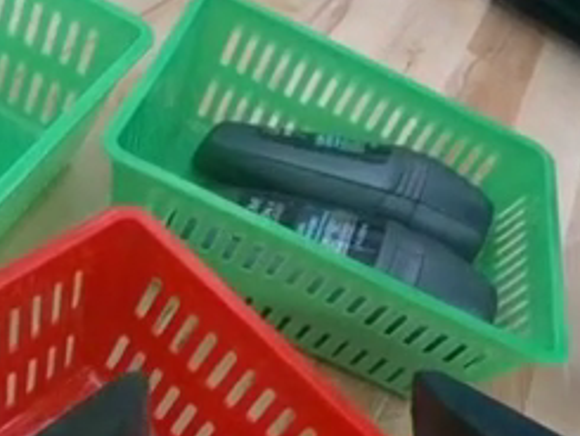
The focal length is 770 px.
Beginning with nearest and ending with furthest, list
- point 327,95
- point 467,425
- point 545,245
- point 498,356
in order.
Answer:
point 467,425, point 498,356, point 545,245, point 327,95

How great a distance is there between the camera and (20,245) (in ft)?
0.820

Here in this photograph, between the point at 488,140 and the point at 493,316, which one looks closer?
the point at 493,316

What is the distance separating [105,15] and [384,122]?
0.379 feet

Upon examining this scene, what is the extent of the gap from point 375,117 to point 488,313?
94 mm

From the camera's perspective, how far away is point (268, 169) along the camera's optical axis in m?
0.284

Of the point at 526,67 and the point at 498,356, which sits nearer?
the point at 498,356

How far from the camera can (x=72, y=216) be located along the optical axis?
10.56 inches

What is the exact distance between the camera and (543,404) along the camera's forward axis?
0.302 m

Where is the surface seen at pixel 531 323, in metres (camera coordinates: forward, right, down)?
(0.251, 0.077, 0.034)

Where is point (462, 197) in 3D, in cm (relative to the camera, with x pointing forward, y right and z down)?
(28.9, 6.3, -0.7)

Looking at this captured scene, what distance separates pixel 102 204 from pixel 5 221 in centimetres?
6.8

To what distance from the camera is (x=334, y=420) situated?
0.189 meters

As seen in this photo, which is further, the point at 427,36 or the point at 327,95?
the point at 427,36

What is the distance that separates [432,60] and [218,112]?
18.2cm

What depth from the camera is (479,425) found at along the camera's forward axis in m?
0.087

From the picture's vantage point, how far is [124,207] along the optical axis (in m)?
0.204

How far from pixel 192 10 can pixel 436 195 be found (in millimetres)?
110

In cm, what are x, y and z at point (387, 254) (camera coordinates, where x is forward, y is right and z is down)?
(25.6, 3.1, 1.2)

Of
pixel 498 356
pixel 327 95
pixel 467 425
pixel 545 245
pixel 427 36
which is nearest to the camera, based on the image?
pixel 467 425

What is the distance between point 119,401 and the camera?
3.53 inches

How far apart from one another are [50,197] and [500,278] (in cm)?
16.3

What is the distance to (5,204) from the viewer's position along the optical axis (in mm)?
197
